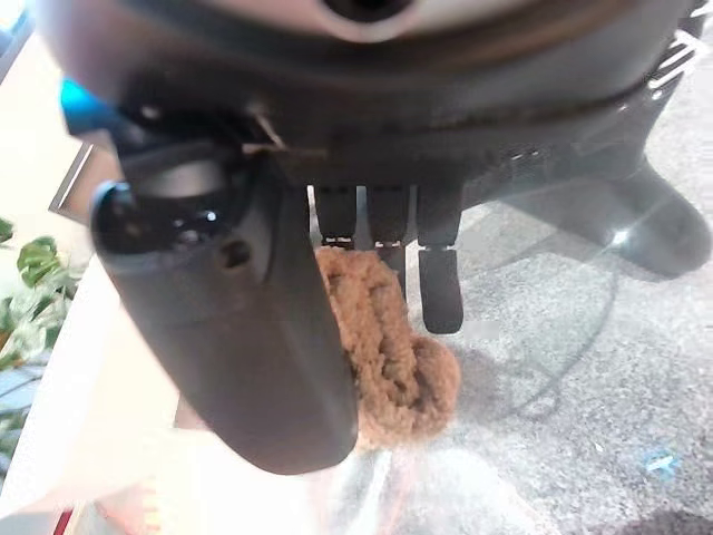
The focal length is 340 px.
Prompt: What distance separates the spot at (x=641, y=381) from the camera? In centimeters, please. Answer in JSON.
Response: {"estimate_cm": 36.5}

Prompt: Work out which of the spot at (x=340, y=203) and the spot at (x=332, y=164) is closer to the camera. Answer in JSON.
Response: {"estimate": "spot at (x=332, y=164)"}

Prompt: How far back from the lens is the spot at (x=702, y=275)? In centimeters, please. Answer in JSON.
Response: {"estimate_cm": 36.3}

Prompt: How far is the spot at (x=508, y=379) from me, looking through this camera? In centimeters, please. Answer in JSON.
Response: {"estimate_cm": 45.3}

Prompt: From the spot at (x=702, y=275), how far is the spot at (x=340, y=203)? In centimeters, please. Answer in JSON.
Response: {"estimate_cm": 45.5}

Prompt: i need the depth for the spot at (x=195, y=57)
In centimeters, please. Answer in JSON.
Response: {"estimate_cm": 4.3}

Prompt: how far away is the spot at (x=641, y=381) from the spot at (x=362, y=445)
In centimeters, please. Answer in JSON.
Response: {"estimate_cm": 40.5}

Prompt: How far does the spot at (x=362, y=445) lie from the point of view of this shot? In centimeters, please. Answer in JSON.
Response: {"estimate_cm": 10.8}

